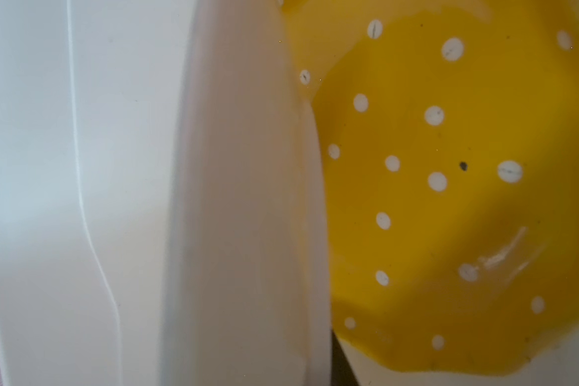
how far r the fingers from the bright yellow scalloped dotted plate at (450,148)
In cm, please. Roughly is fine. Return JSON. -> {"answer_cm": 10}
